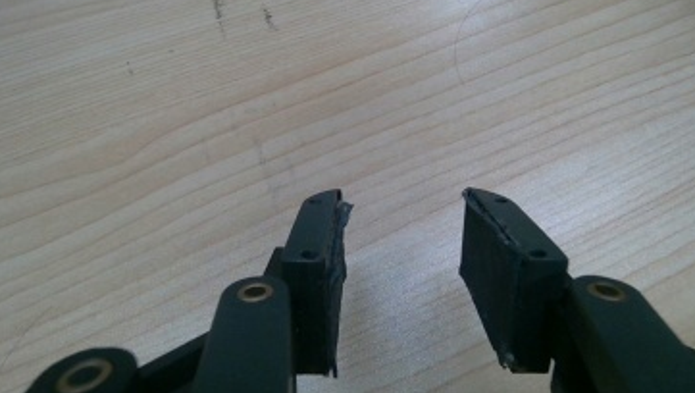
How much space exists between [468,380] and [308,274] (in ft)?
0.220

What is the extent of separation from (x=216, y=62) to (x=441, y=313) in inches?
5.26

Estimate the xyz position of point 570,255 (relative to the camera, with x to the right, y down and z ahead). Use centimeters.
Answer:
(6.9, 1.8, 12.6)

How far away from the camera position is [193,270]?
0.447 ft

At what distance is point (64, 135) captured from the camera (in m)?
0.167

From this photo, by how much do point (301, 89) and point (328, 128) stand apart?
2.2cm

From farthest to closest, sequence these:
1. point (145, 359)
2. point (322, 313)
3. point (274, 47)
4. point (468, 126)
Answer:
point (274, 47)
point (468, 126)
point (145, 359)
point (322, 313)

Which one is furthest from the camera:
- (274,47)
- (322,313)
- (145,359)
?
(274,47)

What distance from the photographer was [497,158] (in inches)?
5.65

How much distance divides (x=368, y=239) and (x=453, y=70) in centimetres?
7.8

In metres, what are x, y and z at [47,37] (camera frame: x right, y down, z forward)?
(-0.136, -0.072, 0.193)

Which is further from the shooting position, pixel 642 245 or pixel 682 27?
pixel 682 27

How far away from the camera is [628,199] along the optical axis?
0.433 ft

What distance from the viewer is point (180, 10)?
19.3cm

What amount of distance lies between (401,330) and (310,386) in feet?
0.098

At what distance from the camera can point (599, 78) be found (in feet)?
0.508

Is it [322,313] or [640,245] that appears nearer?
[322,313]

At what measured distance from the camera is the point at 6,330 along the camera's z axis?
13.4cm

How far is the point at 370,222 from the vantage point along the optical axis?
13.8cm

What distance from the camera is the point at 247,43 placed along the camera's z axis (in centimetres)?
17.9

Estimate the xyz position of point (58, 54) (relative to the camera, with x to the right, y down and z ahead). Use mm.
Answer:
(-127, -62, 187)

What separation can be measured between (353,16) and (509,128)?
0.084 m
